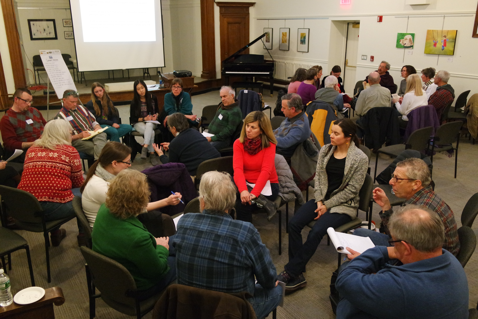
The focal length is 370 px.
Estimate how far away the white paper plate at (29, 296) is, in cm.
158.6
